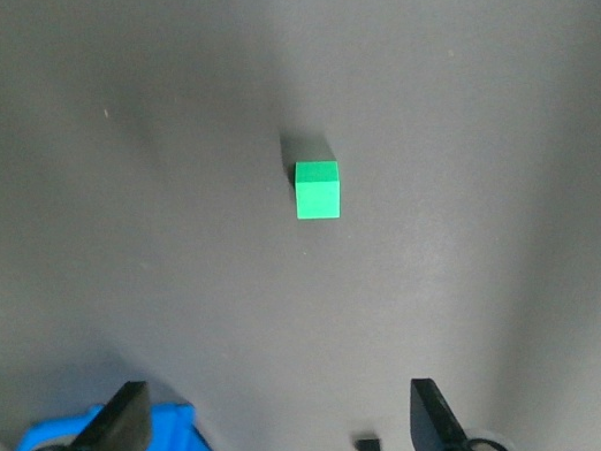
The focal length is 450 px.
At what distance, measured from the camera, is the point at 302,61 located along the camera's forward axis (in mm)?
330

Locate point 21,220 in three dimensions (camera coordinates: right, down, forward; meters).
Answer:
(-0.259, -0.005, 0.416)

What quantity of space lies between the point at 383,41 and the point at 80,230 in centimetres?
31.7

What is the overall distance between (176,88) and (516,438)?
26.66 inches

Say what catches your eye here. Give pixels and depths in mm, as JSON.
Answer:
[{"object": "green cube", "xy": [317, 188], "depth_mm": 355}]

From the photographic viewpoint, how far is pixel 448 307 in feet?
1.588

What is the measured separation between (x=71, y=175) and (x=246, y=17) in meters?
0.203

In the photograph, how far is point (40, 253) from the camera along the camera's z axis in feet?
1.443

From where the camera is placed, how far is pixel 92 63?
1.089ft

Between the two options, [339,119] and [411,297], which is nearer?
[339,119]

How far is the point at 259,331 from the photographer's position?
509 mm

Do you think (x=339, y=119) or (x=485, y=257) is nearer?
(x=339, y=119)

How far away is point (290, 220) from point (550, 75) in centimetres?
24.0

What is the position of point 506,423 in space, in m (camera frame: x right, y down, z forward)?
(0.299, 0.289, 0.630)

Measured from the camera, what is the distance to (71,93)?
345 mm

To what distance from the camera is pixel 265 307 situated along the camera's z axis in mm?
484

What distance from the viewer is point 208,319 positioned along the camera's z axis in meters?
0.496

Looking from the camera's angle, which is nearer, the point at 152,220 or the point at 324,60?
the point at 324,60
